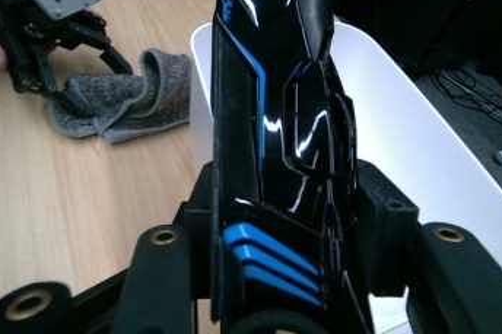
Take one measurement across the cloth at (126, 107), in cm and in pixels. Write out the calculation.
True size ≈ 7.1 cm
Edges: (115, 74), (136, 136)
Size in the image = sqrt((136 - 115)^2 + (136 - 74)^2) = 65 px
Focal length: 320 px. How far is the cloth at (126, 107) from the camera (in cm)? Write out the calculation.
Distance = focal length * true size / size in the image = 320 * 7.1 / 65 = 35.0 cm
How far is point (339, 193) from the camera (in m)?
0.074
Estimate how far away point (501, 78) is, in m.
2.013
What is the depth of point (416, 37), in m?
1.649
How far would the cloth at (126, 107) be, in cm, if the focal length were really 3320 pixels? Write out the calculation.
Distance = focal length * true size / size in the image = 3320 * 7.1 / 65 = 362.6 cm
